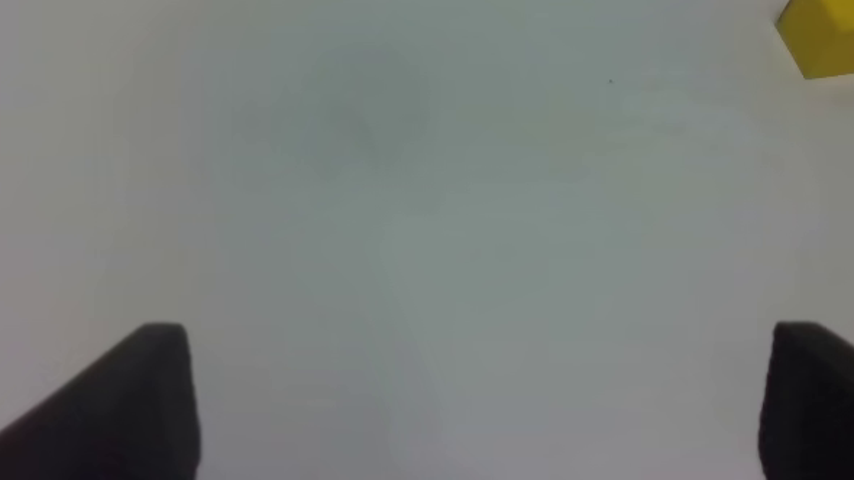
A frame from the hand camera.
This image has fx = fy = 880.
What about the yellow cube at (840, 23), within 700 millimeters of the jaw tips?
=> Yes.
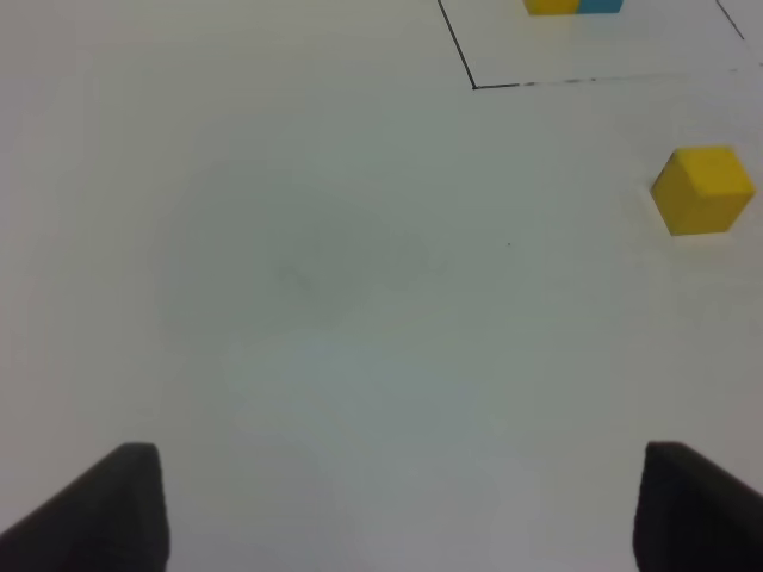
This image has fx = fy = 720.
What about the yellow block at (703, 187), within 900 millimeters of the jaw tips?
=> Yes.
